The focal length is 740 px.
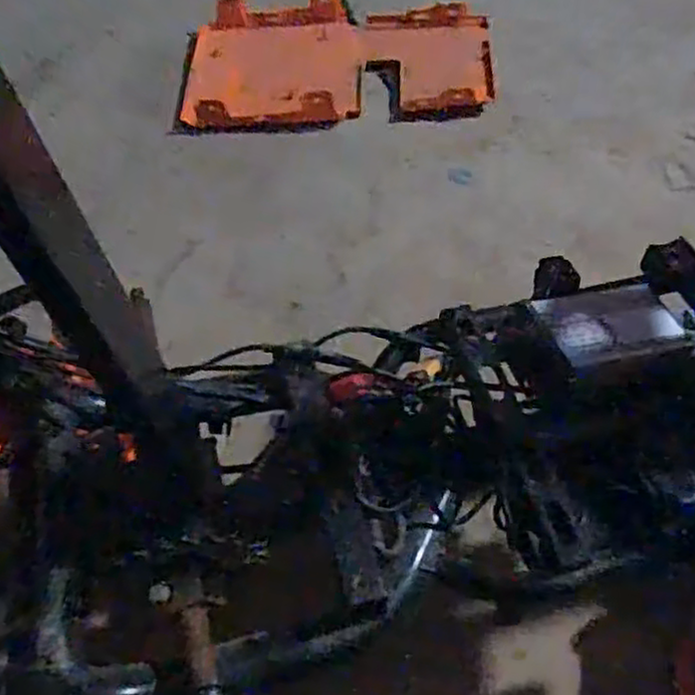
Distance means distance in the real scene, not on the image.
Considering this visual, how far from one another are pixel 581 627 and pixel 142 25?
1054 mm

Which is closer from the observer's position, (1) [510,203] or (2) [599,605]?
(2) [599,605]

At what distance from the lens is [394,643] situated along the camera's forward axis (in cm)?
60.6

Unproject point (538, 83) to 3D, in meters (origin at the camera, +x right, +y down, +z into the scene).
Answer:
(0.292, -0.405, 1.141)

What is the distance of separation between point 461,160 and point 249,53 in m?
0.333

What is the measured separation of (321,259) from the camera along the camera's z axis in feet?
2.857

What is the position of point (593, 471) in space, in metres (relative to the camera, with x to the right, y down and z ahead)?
(0.176, 0.088, 0.526)

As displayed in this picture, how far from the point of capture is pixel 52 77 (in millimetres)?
1034

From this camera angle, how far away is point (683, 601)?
60.0cm

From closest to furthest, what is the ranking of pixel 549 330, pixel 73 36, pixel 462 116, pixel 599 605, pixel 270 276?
pixel 549 330 → pixel 599 605 → pixel 270 276 → pixel 462 116 → pixel 73 36

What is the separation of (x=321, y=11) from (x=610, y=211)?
52.6 centimetres

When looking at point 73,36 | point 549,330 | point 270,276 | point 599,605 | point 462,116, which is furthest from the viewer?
point 73,36

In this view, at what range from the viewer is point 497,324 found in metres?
0.522

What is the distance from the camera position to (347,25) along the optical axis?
3.490ft

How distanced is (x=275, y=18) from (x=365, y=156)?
28.2 cm

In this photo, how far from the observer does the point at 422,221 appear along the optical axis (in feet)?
2.940

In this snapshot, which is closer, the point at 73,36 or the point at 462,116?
the point at 462,116

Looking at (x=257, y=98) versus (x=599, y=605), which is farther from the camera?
(x=257, y=98)

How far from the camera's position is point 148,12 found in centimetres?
118.5

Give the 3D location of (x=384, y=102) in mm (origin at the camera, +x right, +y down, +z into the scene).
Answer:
(50, -328, 995)

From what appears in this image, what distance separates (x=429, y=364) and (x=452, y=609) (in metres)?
0.243

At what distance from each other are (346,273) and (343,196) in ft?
0.415

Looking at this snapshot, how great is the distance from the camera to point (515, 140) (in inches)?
39.58
